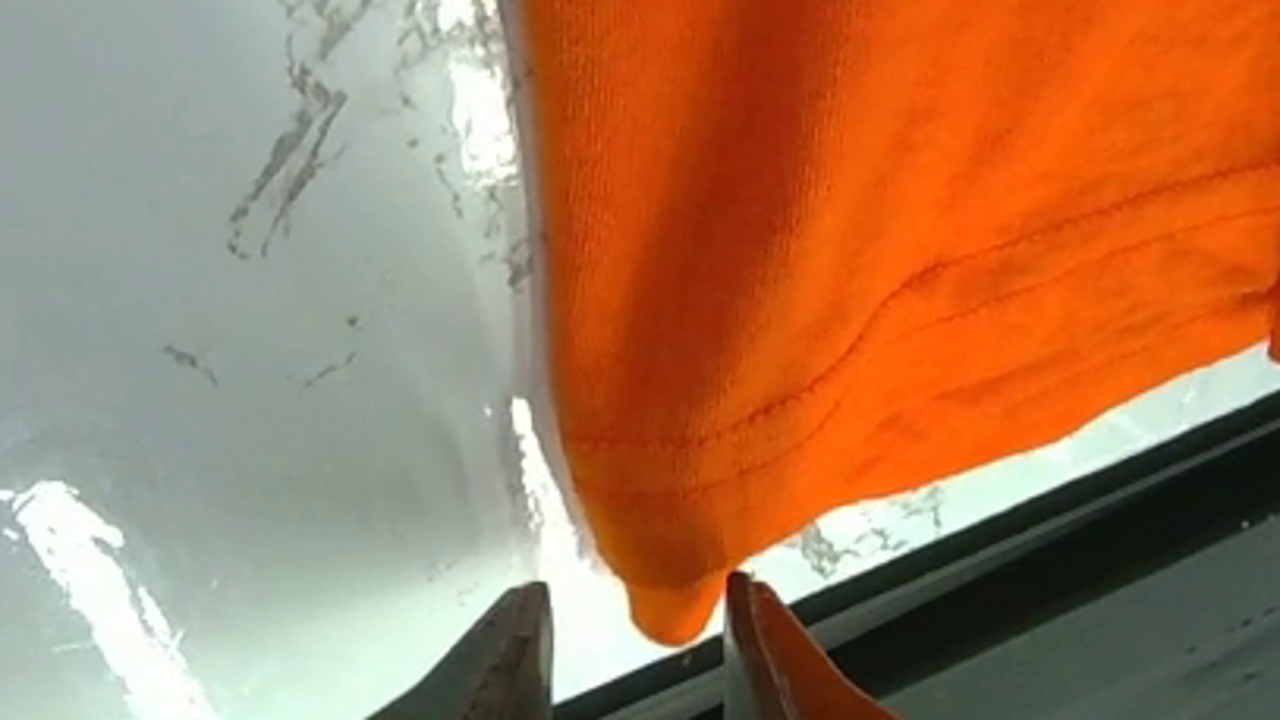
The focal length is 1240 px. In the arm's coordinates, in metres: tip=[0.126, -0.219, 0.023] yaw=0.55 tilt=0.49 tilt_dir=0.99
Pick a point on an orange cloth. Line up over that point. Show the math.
Orange cloth: at (1014, 61)
Where the gripper would land: (588, 551)
Offset right in the picture: about 0.056 m
Offset up in the picture: about 0.055 m
Picture right, in the arm's axes = (cos(yaw), sin(yaw)) = (cos(0.55), sin(0.55)) = (0.853, 0.523)
Picture up, in the arm's axes = (-sin(yaw), cos(yaw)) = (-0.523, 0.853)
Move = offset right * picture right + offset up * picture up = 0.056 * (0.853, 0.523) + 0.055 * (-0.523, 0.853) = (0.019, 0.076) m
Goal = tip + move = (0.126, -0.219) + (0.019, 0.076) = (0.145, -0.143) m
Distance to move = sqrt(0.019^2 + 0.076^2) = 0.078 m
Already lined up (within 0.02 m)? 0.078 >= 0.02, so no
